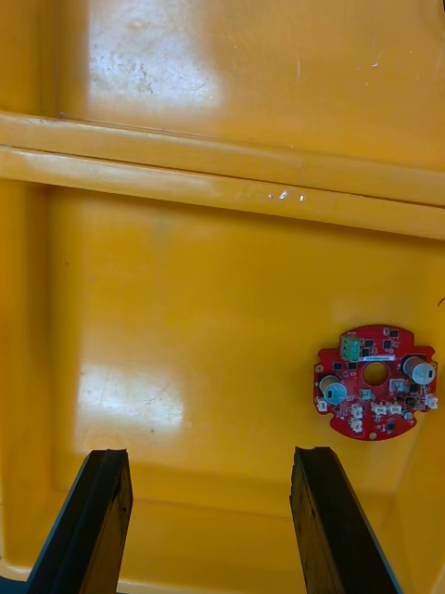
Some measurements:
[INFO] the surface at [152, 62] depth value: 9 in.
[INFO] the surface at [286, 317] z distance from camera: 10 in.
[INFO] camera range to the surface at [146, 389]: 11 in.
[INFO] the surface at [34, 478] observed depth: 12 in.
